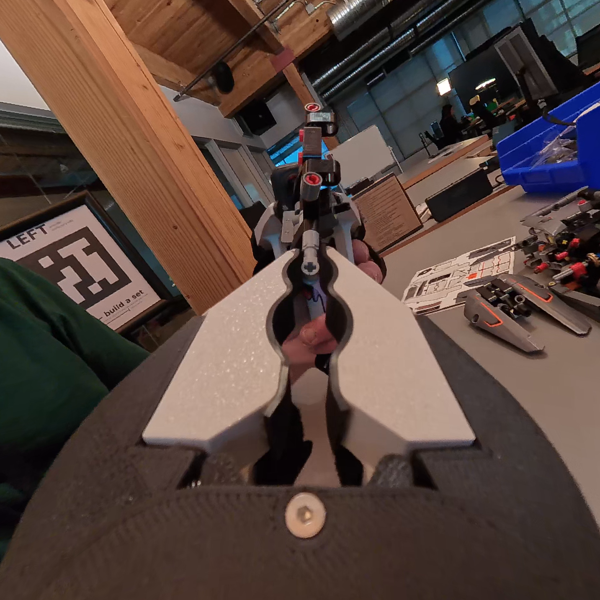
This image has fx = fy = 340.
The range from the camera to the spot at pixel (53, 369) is 33.1 centimetres.
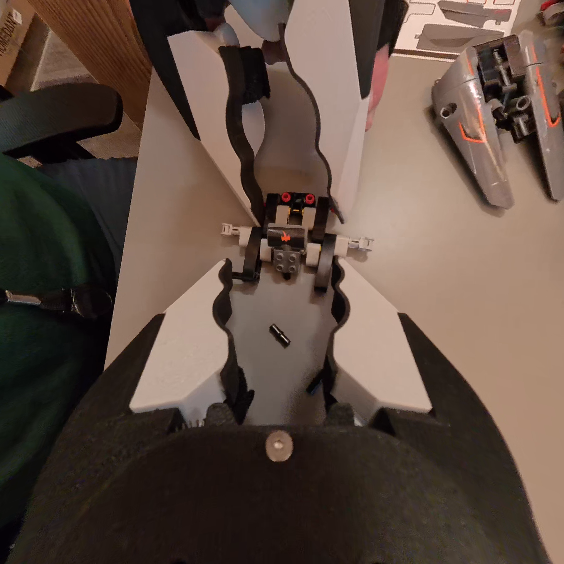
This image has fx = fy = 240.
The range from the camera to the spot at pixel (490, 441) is 5.4 centimetres.
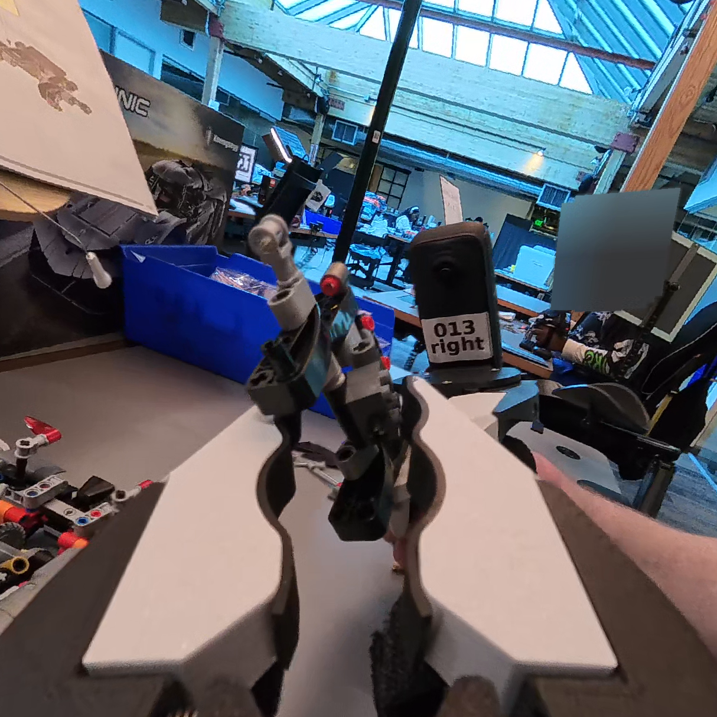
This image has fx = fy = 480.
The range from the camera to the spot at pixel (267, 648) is 6.5 centimetres.
